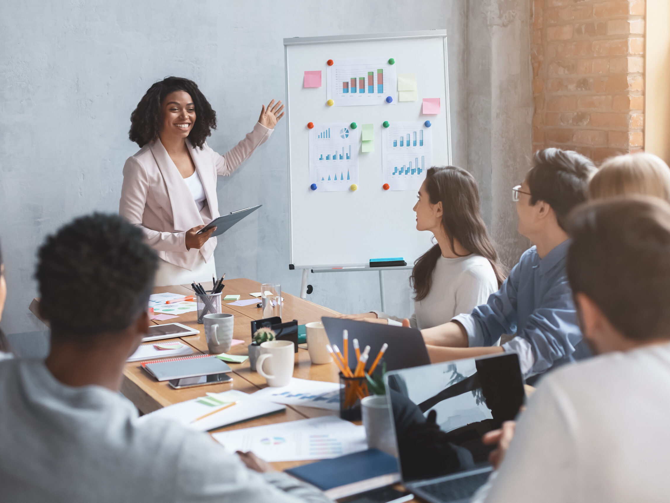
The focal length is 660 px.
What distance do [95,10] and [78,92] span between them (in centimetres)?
41

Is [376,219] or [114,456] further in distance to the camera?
[376,219]

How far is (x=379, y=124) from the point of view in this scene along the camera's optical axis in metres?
3.20

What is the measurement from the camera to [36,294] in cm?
328

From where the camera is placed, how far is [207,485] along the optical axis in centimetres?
74

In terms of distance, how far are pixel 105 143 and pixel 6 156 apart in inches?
18.0

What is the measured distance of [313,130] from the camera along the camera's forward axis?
3204 millimetres

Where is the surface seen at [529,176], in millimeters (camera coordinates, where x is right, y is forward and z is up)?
(534, 1789, 206)

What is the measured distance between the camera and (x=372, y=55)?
320cm

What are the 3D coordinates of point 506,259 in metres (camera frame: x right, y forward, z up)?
(1.01, 3.83, -0.05)

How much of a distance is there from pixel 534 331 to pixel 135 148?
8.00 ft

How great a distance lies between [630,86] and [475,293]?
1.60 meters

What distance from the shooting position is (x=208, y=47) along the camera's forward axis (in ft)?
11.5

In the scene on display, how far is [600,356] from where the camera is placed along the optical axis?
79 centimetres

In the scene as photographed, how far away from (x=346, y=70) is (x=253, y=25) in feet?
2.31

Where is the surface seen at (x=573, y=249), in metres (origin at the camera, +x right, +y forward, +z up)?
(0.29, 0.78, 0.00)

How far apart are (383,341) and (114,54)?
2567 millimetres

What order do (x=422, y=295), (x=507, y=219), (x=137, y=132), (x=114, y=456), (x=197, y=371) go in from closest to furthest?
(x=114, y=456)
(x=197, y=371)
(x=422, y=295)
(x=137, y=132)
(x=507, y=219)

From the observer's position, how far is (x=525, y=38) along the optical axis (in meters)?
3.63

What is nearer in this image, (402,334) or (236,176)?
(402,334)

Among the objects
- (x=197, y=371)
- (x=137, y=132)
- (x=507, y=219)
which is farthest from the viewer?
(x=507, y=219)

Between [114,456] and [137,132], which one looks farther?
[137,132]

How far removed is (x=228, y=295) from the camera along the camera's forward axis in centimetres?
259
